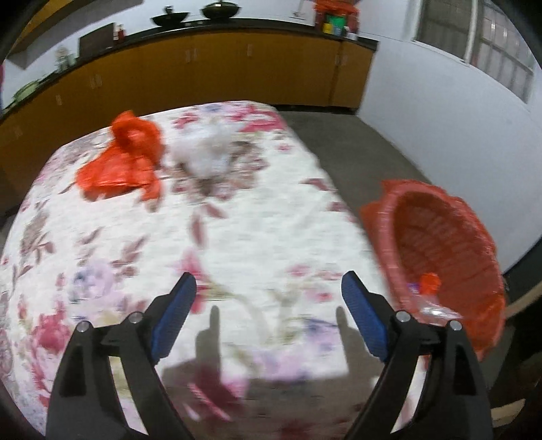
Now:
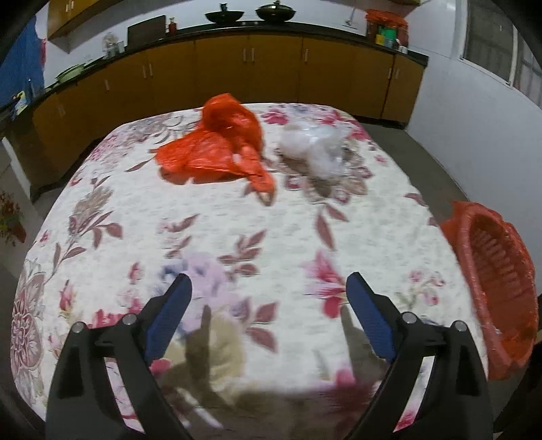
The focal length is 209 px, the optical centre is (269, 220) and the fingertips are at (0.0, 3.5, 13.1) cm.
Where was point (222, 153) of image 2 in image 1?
[122, 168]
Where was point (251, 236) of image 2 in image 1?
[135, 241]
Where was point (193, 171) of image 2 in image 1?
[103, 188]
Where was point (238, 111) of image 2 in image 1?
[134, 127]
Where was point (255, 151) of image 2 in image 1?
[150, 161]
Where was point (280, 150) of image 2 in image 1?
[175, 155]
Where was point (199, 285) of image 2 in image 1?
[96, 286]
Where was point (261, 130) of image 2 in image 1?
[160, 139]
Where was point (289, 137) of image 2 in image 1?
[180, 142]
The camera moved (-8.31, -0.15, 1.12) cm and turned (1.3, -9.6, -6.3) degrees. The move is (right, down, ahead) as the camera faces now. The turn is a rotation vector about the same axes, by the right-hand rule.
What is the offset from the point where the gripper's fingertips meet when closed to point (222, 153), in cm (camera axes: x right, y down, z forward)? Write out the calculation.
Same point in image 1: (122, 168)
Lens distortion: too large to triangulate
Estimated depth: about 21.6 cm
Right of the camera: about -5.1 cm
Down from the camera: about -7.4 cm
Offset = (right, down, depth) - fingertips = (-5.1, -7.4, 21.6) - (0.0, 3.5, 13.1) = (-5.1, -10.9, 8.5) cm
Between the fingers? no
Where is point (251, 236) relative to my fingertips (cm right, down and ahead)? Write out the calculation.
Same point in image 1: (135, 241)
Lens distortion: too large to triangulate
Estimated depth: about 17.4 cm
Right of the camera = (x - centre x) * depth / focal length = (251 - 269) * 17.4 / 209 = -1.5 cm
Down from the camera = (y - centre y) * depth / focal length = (236 - 220) * 17.4 / 209 = 1.3 cm
Offset = (right, down, depth) - fingertips = (-1.5, 1.3, 17.4) - (0.0, 3.5, 13.1) = (-1.5, -2.2, 4.3) cm
Between the fingers? no
